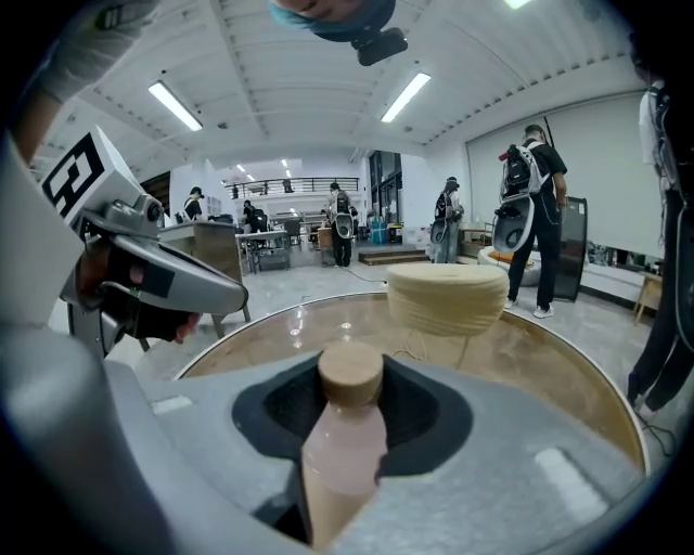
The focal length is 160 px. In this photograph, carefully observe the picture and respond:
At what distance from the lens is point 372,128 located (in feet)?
9.482

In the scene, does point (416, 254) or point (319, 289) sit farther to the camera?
point (416, 254)

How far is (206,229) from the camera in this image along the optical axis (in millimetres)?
736

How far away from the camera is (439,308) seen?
0.222m

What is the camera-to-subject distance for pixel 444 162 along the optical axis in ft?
10.503

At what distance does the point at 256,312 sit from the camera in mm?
1406

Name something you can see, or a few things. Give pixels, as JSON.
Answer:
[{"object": "cork-coloured lid", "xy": [351, 374]}, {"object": "small container", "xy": [344, 434]}]

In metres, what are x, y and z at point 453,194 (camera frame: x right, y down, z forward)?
(1.828, -1.382, 2.447)

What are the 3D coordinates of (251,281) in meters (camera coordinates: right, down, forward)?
(-1.707, 0.154, 2.524)

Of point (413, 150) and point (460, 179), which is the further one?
point (413, 150)

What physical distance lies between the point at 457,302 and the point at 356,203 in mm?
7594

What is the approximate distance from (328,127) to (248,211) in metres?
2.837

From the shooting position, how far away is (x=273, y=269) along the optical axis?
3.376 metres

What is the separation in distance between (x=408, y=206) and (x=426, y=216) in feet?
3.256

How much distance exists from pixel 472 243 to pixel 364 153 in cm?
595.5

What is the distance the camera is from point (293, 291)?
1.983 metres

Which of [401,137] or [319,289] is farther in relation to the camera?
[401,137]

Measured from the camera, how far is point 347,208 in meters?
2.940
